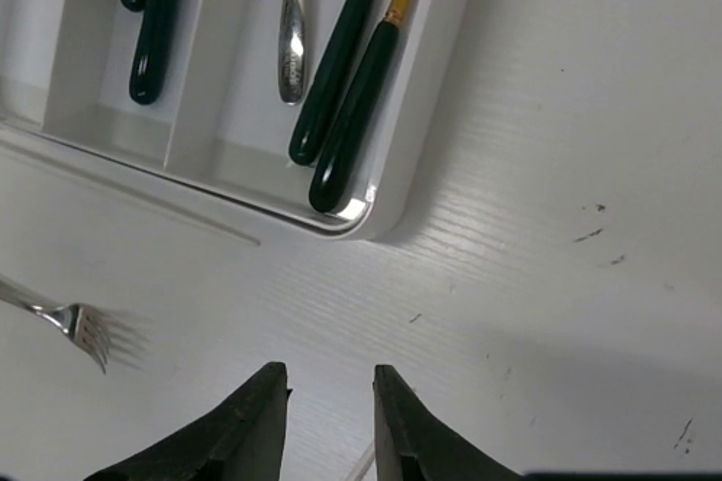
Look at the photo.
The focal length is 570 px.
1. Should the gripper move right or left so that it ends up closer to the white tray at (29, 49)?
left
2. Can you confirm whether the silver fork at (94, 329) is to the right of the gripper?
no
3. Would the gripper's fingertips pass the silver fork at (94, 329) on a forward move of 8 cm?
no
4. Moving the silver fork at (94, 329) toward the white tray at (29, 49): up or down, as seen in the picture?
up
